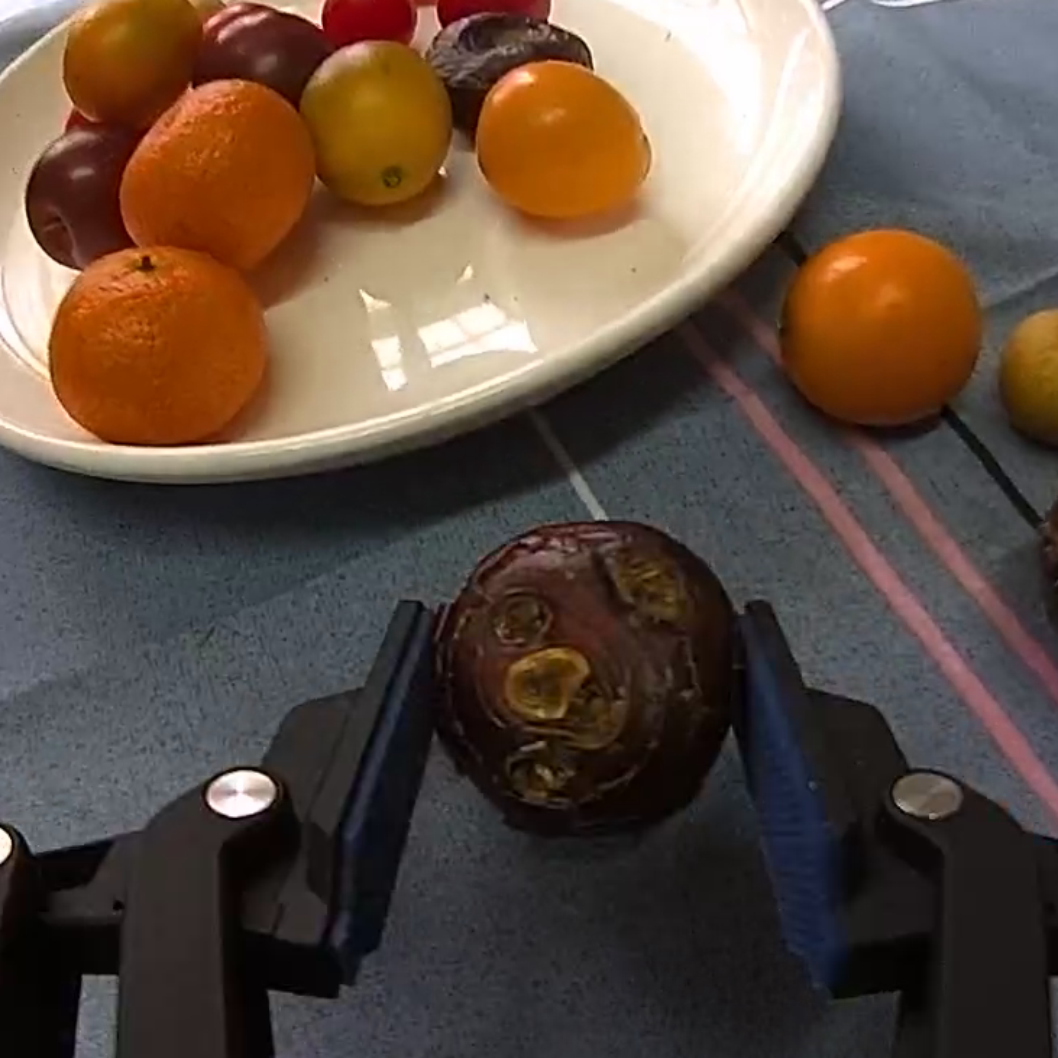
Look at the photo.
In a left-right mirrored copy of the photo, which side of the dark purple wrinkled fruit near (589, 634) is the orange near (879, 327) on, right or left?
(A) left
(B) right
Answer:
(A)
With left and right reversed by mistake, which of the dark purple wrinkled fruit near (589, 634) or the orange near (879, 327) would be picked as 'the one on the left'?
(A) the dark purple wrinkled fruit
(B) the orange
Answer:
(B)
